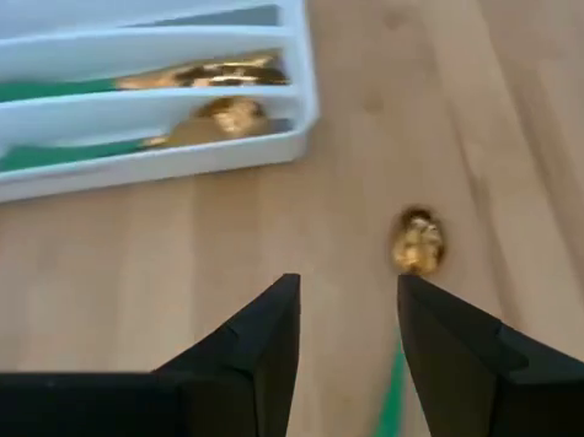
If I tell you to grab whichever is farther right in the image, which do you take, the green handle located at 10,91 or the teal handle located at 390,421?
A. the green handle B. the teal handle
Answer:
B. the teal handle
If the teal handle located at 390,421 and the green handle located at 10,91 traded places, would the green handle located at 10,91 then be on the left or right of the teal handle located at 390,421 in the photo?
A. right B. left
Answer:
A. right
